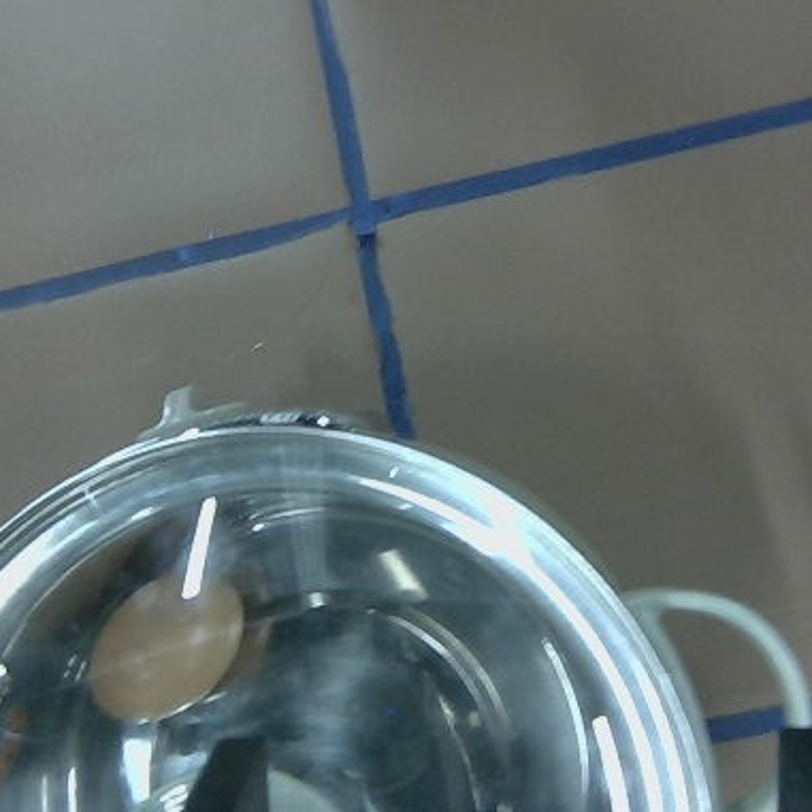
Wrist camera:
Looking at the image, is the lid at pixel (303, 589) situated on the gripper's left or right?
left
If the gripper moves 4 inches in the direction it points, is it still short of the lid, or not? Answer yes or no.
yes
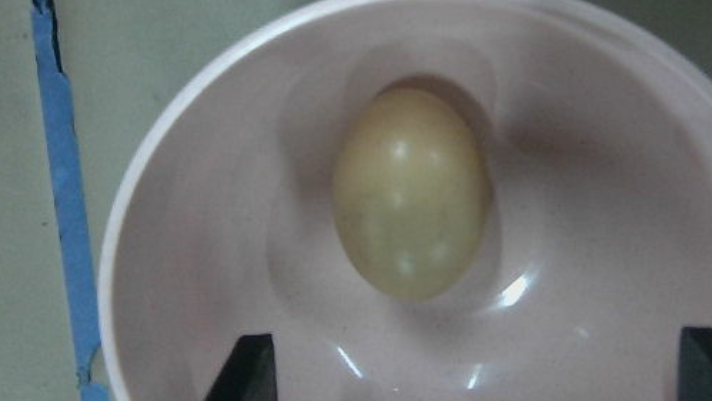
Looking at the image, is the bowl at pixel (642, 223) situated on the gripper's left or right?
right
If the gripper moves 1 inch in the direction it points, is it still short of the egg, or not? Answer yes or no.
no
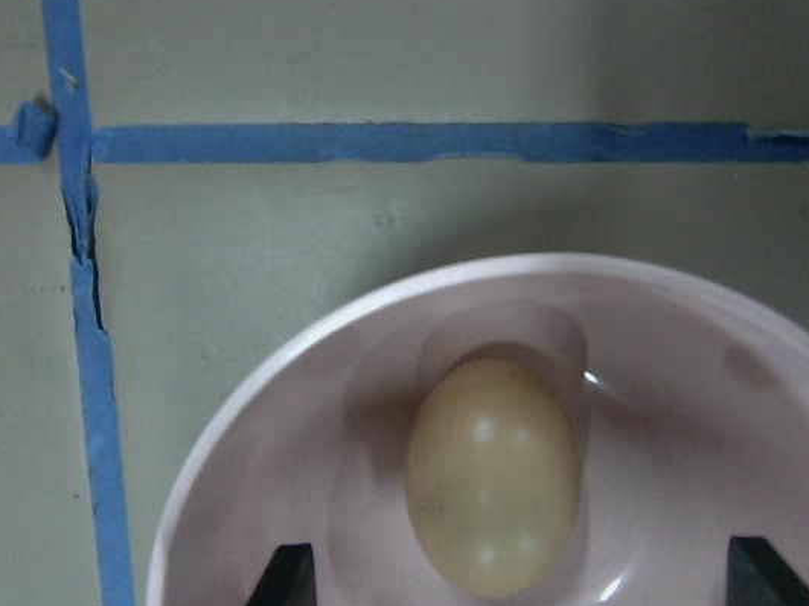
Looking at the image, is the bowl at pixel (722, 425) situated on the gripper's left or right?
right
